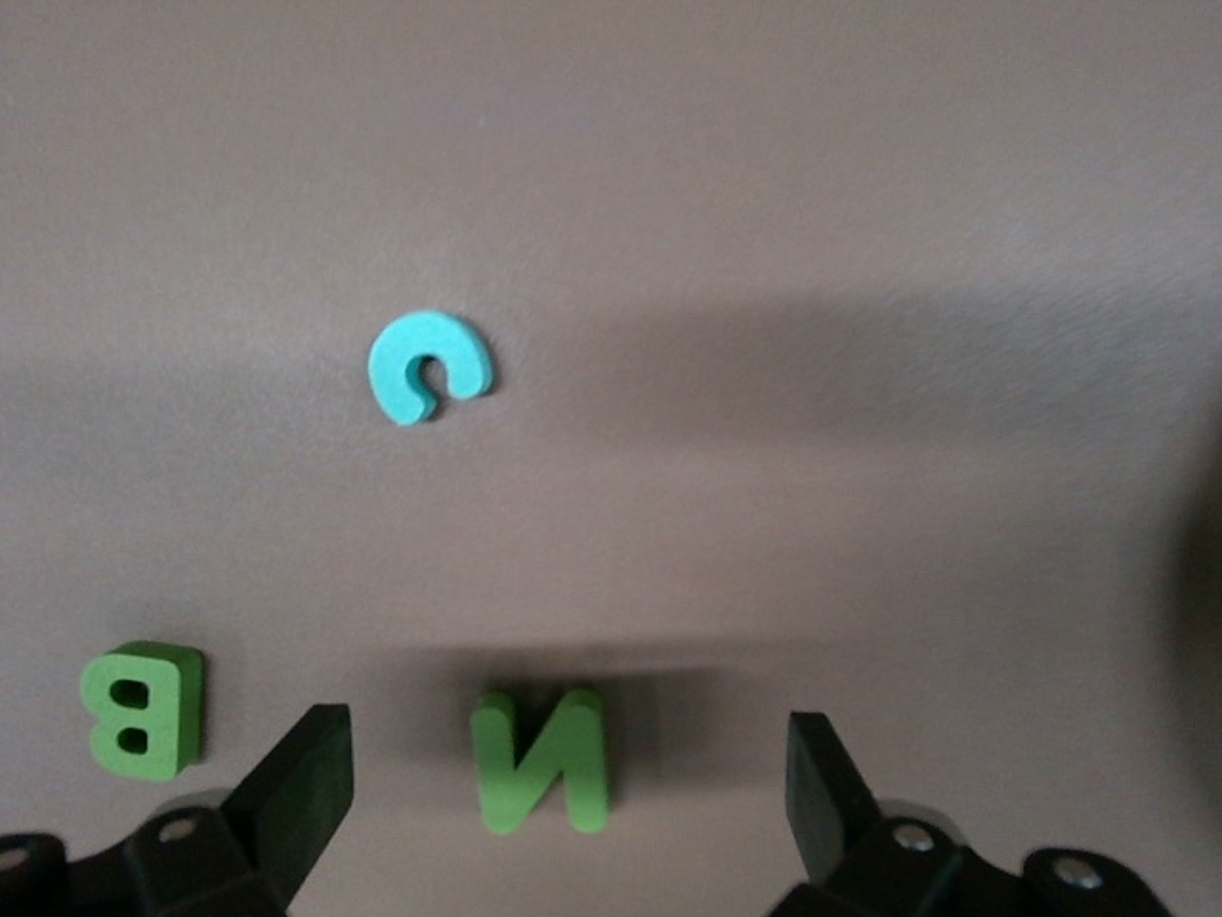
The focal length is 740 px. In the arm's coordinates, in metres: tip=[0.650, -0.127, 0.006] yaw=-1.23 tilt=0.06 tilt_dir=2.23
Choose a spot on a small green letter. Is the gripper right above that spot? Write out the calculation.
Small green letter: at (142, 688)
Where the gripper would land: (572, 740)
Gap right in the picture ~ -0.106 m
Gap up in the picture ~ 0.008 m
Picture right, in the arm's axes = (cos(yaw), sin(yaw)) = (cos(-1.23), sin(-1.23)) = (0.334, -0.942)
Picture up, in the arm's axes = (-sin(yaw), cos(yaw)) = (0.942, 0.334)
Move = gap right * picture right + gap up * picture up = -0.106 * (0.334, -0.942) + 0.008 * (0.942, 0.334) = (-0.028, 0.103) m
Target = tip + move = (0.650, -0.127) + (-0.028, 0.103) = (0.622, -0.024) m
Distance to move = sqrt((-0.028)**2 + 0.103**2) = 0.107 m
Lined up (within 0.02 m)? 0.107 >= 0.02, so no
